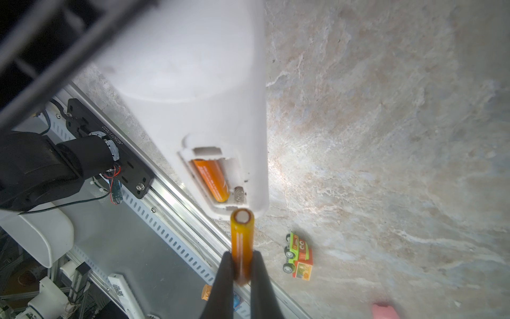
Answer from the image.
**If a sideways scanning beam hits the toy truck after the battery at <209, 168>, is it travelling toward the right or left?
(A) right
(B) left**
A

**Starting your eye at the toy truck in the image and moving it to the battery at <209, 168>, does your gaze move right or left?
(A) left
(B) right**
A

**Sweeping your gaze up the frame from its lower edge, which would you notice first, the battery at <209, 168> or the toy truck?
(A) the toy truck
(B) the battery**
A

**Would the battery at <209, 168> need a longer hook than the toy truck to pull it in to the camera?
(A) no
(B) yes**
A

